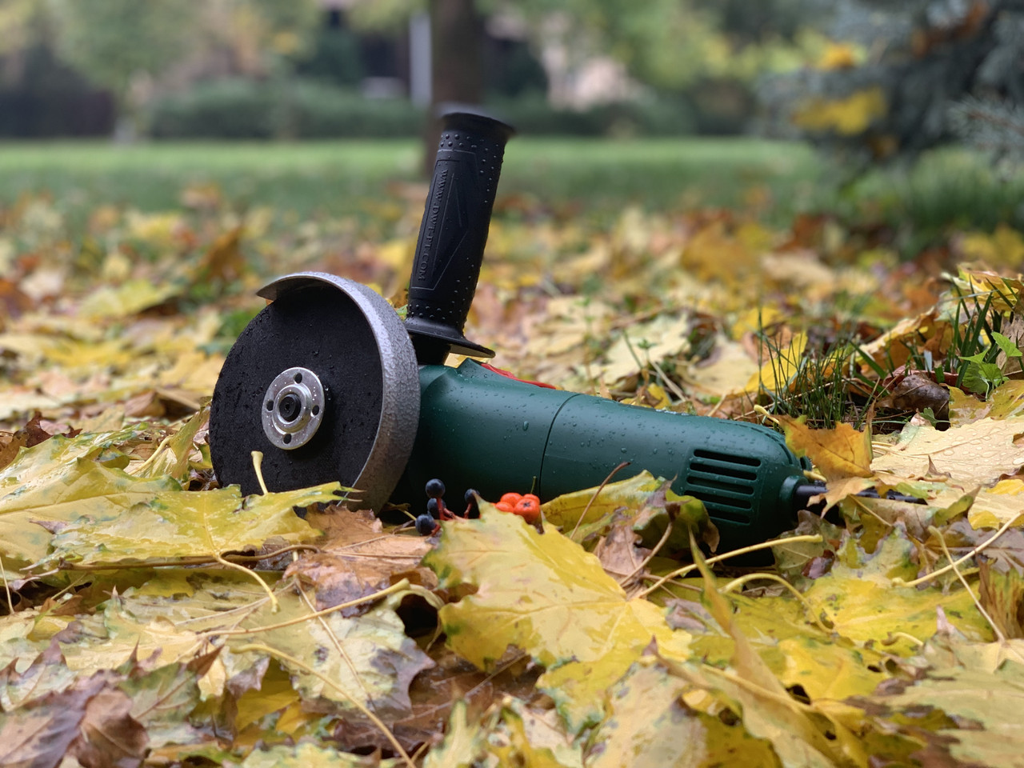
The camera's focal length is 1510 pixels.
From the camera, how far is the angle grinder? (in m) Roughly is fine. Reply in plain English. -> I'd estimate 0.69 m.
Find the depth of the cutting disc at (318, 391). (in m) Roughly is fine. Reply in plain English. -> 0.69 m, roughly.
is the brown dry leaf at (359, 559) more distant from the lens than the textured grip on handle
Reply YES or NO. -> NO
Please tell me the depth of the disc flange nut as seen from the camera. (in m) Roughly is fine. Reply in plain English. -> That's 0.70 m.
What's the depth of the point at (34, 559) in this frame? (in m) Roughly is fine. Reply in plain English. -> Roughly 0.65 m.
checking depth order, the point at (868, 574) or the point at (442, 206) nearer the camera? Reply in plain English. -> The point at (868, 574), I think.
How far from the camera would you say the point at (544, 466) is? (in m) Roughly is fine. Reply in plain English. -> Close to 0.68 m.
